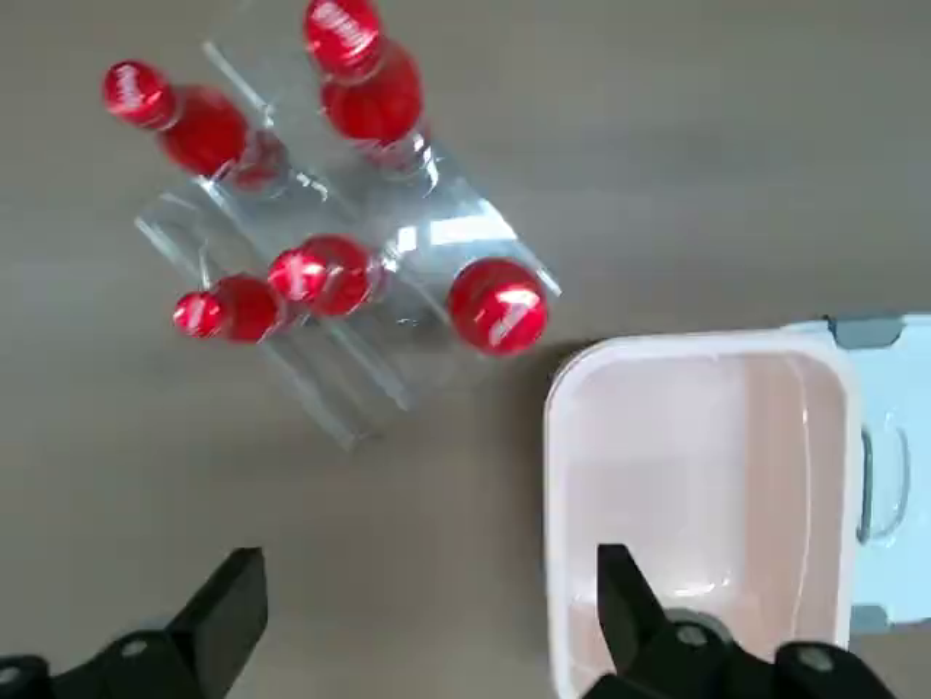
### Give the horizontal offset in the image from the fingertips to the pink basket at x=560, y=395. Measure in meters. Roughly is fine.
0.08 right

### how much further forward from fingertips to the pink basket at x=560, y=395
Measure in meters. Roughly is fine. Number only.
0.26

